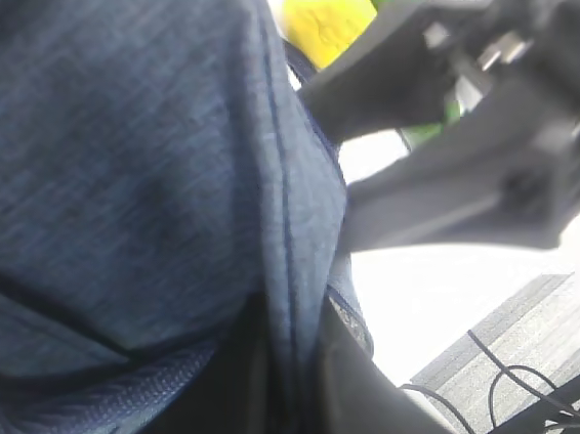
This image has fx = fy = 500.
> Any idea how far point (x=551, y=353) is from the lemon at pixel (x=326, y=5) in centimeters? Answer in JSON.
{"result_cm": 183.1}
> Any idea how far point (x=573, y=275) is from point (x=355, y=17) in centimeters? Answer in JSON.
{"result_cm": 183.0}
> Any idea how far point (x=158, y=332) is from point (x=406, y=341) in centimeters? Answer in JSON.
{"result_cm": 27.3}
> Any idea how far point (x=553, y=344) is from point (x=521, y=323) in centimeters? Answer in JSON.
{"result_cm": 18.2}
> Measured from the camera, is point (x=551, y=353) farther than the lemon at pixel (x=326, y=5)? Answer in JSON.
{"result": true}
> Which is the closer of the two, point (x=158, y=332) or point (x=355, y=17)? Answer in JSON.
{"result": "point (x=158, y=332)"}
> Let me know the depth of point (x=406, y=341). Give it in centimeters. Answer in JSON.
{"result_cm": 37.2}
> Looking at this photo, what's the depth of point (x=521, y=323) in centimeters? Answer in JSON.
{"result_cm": 172.1}
